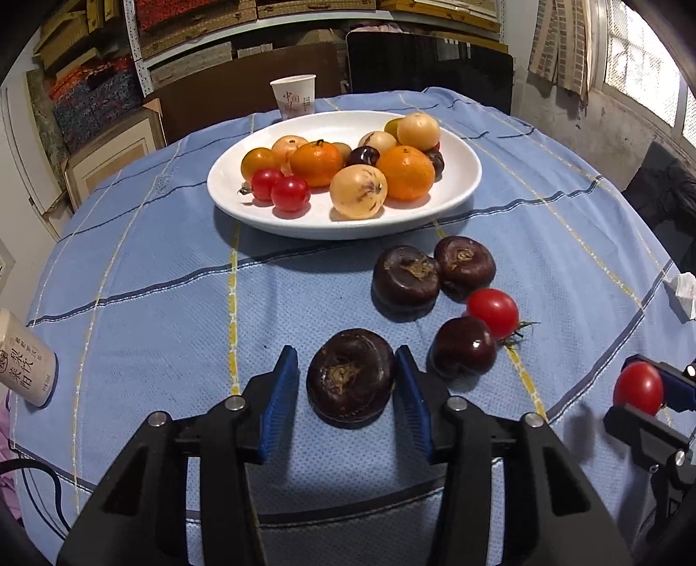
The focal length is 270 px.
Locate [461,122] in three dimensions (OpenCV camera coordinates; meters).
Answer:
(0.199, -0.278, 0.360)

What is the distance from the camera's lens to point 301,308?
0.157 metres

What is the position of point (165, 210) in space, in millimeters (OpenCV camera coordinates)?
(-205, -88, 249)

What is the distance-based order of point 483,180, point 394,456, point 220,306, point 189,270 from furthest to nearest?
point 483,180 → point 189,270 → point 220,306 → point 394,456

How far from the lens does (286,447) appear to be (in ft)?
0.361

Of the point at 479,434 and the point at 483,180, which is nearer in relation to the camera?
the point at 479,434

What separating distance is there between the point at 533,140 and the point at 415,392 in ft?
1.546

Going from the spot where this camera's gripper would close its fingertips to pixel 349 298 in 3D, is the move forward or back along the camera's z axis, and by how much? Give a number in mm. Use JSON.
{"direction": "forward", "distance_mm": 29}

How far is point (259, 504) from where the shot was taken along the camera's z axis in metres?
0.091

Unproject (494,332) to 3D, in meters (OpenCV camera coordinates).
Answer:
(0.079, 0.024, 0.123)

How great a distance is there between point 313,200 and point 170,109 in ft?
3.852

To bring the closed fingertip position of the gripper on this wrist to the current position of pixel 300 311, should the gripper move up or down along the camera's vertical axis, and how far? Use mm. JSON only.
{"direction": "up", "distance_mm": 21}

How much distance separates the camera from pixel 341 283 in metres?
0.168

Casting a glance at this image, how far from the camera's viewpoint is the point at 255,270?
0.585ft

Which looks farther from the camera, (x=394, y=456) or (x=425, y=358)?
(x=425, y=358)

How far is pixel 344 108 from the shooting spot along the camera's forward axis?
40.5 centimetres

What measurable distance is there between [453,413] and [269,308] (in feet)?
0.400

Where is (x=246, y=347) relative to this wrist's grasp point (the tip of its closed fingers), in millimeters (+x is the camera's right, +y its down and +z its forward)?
(-55, 0, 13)

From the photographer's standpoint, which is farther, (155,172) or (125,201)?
(155,172)

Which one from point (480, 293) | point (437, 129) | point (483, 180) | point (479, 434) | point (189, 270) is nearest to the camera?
point (479, 434)

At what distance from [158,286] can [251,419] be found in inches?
6.55

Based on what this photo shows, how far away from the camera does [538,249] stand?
0.178 metres

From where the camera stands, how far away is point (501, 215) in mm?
205

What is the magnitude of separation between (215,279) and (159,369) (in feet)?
0.248

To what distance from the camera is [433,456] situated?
0.062 m

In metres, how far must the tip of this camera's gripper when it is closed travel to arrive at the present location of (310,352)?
0.020

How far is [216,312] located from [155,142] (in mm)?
1191
